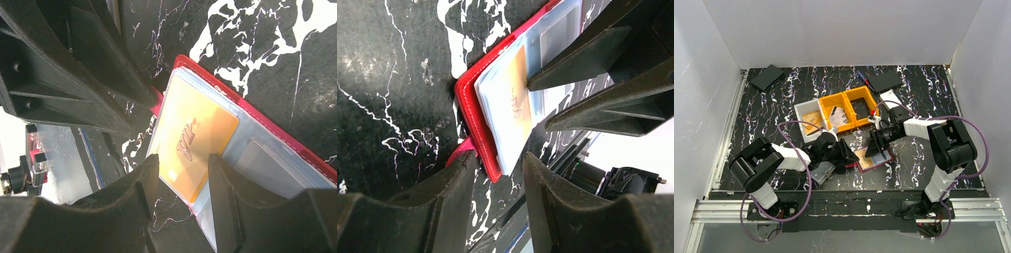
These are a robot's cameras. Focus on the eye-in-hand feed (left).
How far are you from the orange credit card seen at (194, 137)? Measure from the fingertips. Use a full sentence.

The orange credit card seen at (194, 137) lies roughly 1.8 cm from the fingertips.

